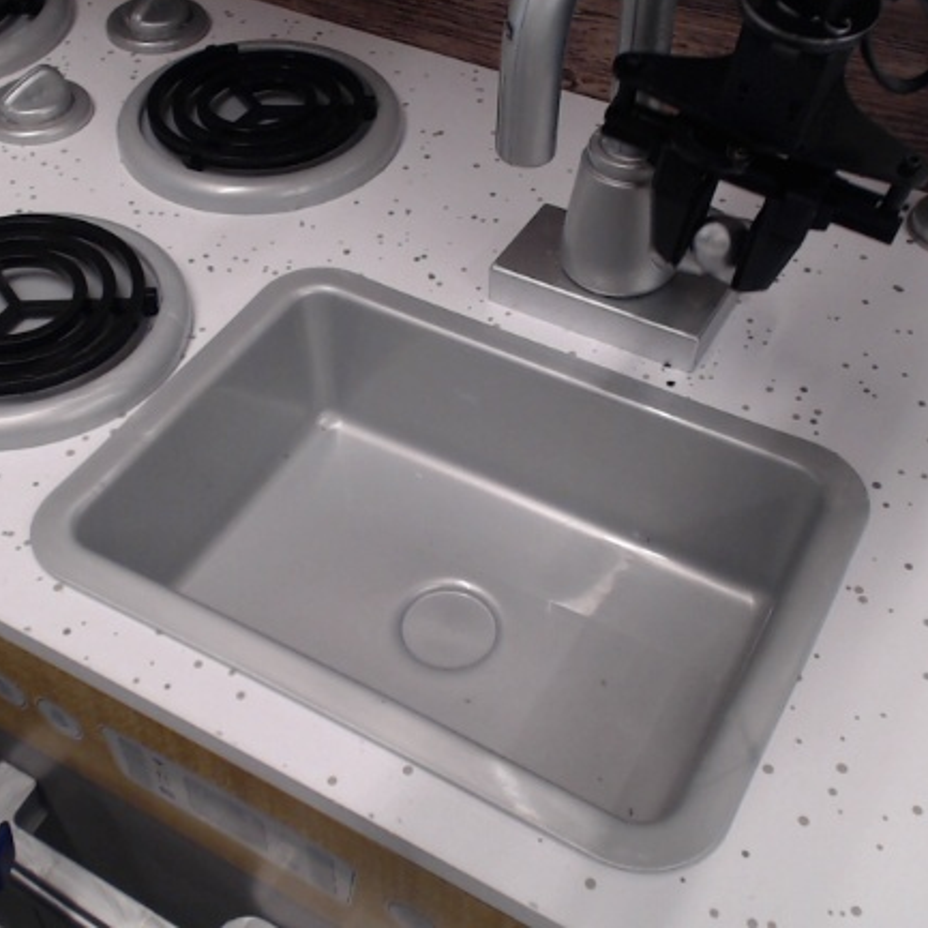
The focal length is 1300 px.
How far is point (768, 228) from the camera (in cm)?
42.1
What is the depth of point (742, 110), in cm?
39.6
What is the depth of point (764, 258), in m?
0.432
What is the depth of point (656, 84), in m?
0.412
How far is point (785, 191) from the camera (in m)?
0.413
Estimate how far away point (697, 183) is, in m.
0.423
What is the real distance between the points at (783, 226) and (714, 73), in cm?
5.3
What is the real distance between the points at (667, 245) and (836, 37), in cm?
10.7
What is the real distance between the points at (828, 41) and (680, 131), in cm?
6.9
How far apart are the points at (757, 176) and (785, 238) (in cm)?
2.2
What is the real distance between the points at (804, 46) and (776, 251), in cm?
8.3
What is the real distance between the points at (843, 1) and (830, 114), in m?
0.059
